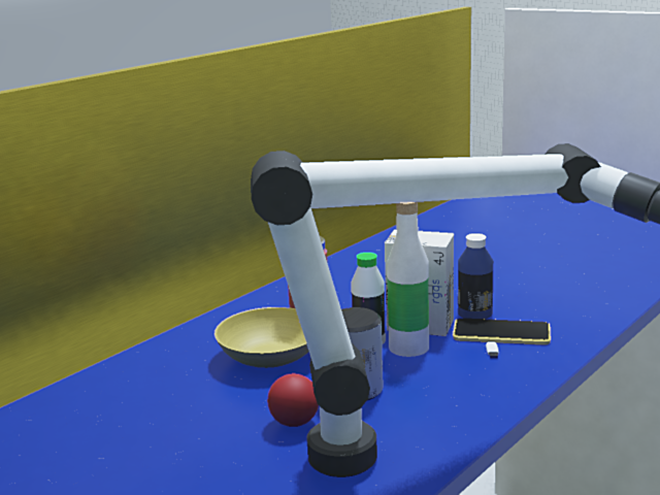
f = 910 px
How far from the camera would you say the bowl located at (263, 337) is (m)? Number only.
1.40

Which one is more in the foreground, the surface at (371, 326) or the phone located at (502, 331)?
surface at (371, 326)

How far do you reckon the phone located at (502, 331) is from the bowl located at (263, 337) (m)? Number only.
0.37

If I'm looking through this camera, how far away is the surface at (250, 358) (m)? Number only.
1.27

